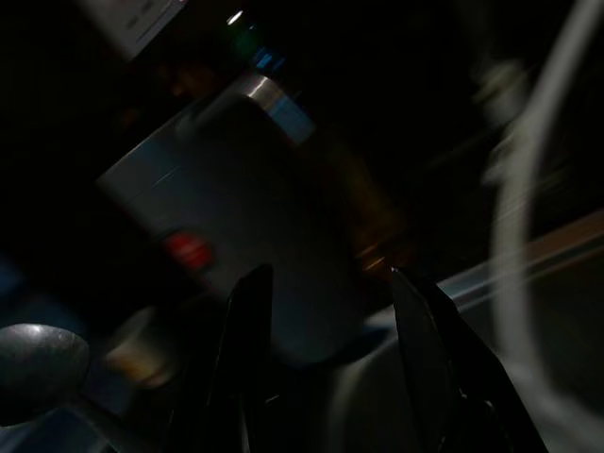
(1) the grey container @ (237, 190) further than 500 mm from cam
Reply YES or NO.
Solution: NO
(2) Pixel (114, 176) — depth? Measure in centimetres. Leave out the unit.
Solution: 28
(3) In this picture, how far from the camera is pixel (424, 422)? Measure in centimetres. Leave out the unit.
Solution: 8
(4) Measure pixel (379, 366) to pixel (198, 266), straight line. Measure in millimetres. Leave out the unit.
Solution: 198
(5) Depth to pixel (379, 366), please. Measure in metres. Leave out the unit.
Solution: 0.36
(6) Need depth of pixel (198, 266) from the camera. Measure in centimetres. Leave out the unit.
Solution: 32
